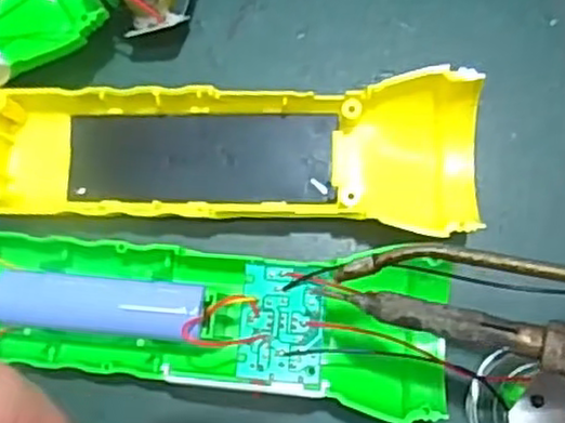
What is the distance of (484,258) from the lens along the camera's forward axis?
0.614ft

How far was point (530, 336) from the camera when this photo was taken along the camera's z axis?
0.602 feet

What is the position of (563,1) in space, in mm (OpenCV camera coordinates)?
(100, -75, 276)

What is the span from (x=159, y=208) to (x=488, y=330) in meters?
0.115

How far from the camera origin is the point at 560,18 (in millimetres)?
274

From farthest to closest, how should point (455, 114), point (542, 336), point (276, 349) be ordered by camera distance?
point (455, 114) > point (276, 349) > point (542, 336)

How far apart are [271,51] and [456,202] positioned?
3.37 inches

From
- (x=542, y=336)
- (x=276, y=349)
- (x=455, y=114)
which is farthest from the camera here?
(x=455, y=114)

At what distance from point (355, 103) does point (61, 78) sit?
10.6 cm

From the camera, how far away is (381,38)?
27.4 centimetres

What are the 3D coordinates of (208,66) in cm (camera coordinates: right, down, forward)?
(-2.7, -5.3, 27.8)

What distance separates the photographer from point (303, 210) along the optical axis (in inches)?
9.68

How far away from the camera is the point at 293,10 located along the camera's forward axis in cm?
27.8

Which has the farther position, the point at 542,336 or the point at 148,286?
the point at 148,286

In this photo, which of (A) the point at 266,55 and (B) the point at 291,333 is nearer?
(B) the point at 291,333

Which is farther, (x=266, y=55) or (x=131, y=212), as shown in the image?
(x=266, y=55)

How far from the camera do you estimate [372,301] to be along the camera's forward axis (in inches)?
7.85

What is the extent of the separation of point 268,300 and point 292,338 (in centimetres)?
1.4

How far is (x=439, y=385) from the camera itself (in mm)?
241

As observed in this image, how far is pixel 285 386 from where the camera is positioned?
0.749 ft

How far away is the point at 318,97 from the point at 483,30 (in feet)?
0.232

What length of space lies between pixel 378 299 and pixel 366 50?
0.358 ft

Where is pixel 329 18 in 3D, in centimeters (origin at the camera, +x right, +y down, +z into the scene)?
(1.7, -6.9, 27.6)
